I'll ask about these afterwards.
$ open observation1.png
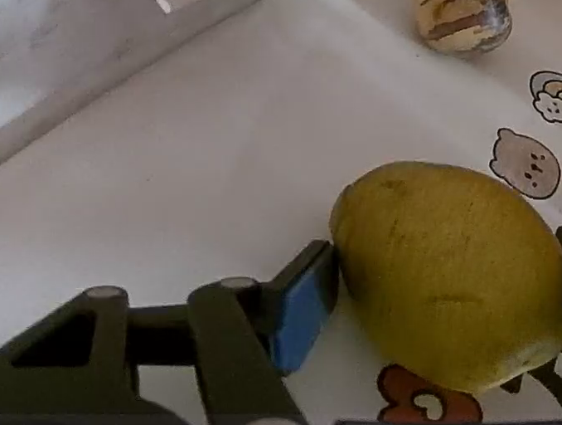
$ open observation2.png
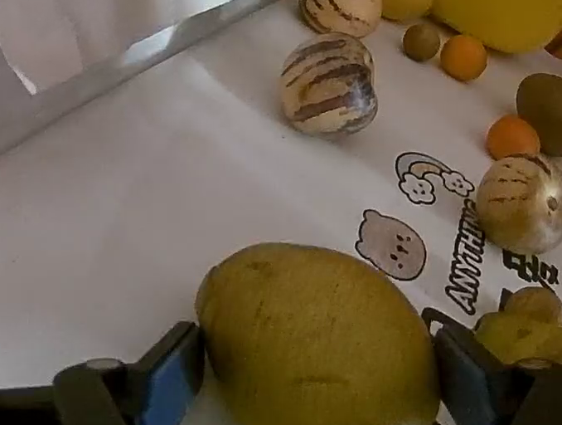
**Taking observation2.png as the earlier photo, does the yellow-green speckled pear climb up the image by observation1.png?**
Yes.

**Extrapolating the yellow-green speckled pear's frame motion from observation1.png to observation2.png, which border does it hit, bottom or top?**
Bottom.

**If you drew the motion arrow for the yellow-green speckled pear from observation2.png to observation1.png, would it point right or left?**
Right.

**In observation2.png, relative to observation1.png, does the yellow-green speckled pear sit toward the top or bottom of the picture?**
Bottom.

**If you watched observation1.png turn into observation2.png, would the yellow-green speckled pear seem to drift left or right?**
Left.

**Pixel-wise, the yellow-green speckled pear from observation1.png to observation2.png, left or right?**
Left.

